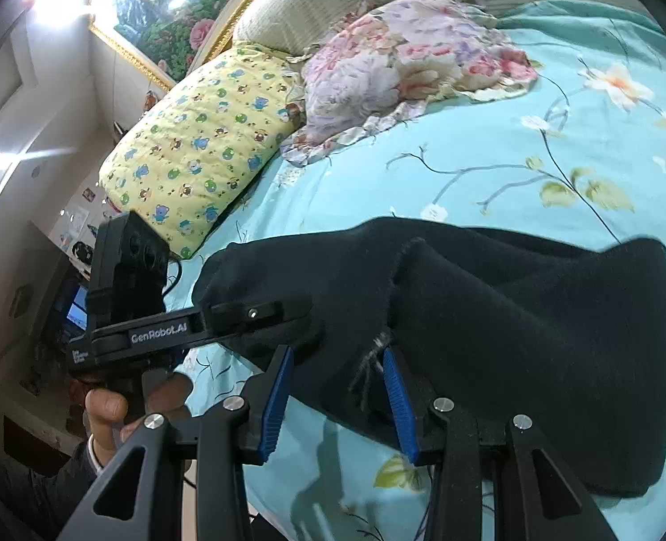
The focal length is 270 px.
I want to know how far pixel (205, 438) is from the camera. Use centimeters. Just the number. -> 5.9
Relative to the camera, is pixel (428, 165) farther off than pixel (209, 253)? (yes/no) -> no
Based on this photo, what's the distance between pixel (205, 141) and pixel (428, 165)? Use centimeters. Just the number. -> 44.8
Report the depth value at pixel (205, 141). Use centimeters. Just the number. -> 47.7
Is it pixel (311, 137) or pixel (474, 380) that's farther from the camera? -> pixel (311, 137)
